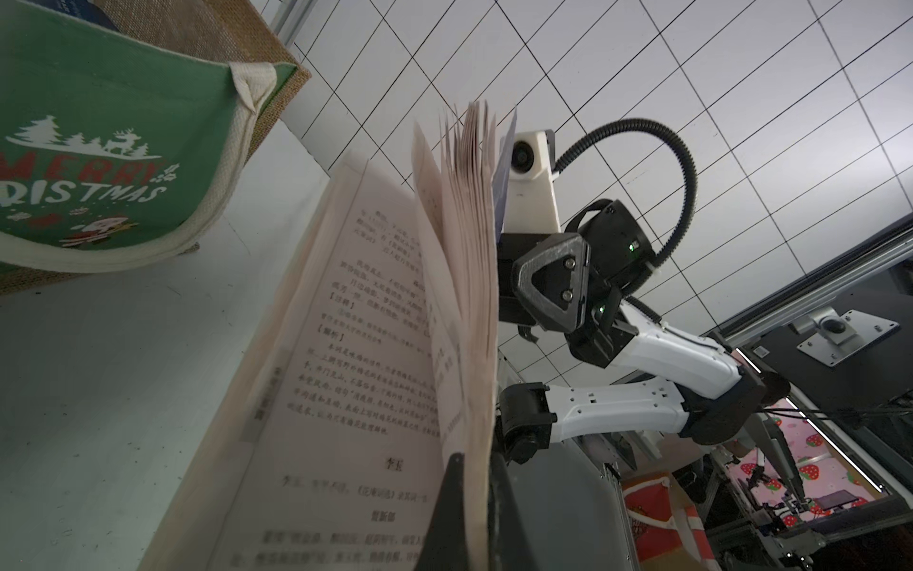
Compared with the fingertips, the bag at x=128, y=122 sits off to the side by 192 millimeters left.
Only counting the approach direction, the bag at x=128, y=122 is forward of the fingertip plane by 137 millimeters.
In the gripper frame, the vertical correction needed to align with the bag at x=128, y=122 is 84 millimeters up.
